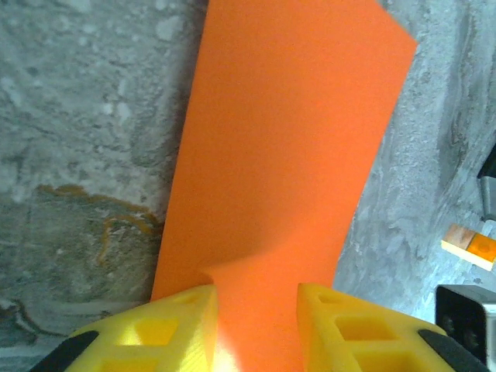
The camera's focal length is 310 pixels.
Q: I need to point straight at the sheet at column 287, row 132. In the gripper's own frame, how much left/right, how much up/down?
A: 0.3 in right and 1.9 in up
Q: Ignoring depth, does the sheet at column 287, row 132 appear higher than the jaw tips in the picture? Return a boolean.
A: True
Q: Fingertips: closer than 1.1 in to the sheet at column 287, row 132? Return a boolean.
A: False
